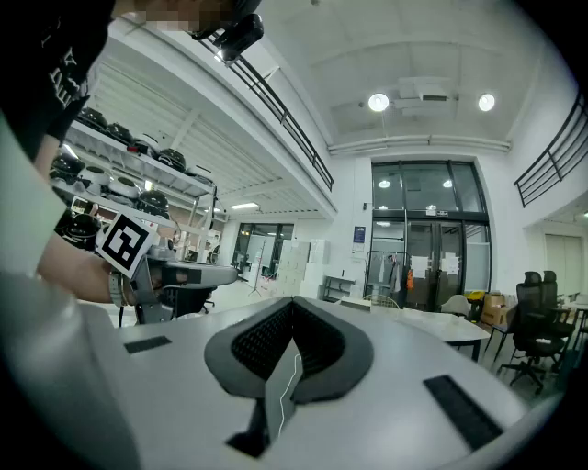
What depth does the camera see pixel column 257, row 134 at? Approximately 5.1 feet.
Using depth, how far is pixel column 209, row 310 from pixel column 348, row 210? Approximately 13.5 feet.
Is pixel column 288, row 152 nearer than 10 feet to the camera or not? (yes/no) Yes.
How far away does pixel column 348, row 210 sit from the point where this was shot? Approximately 12.4 feet.
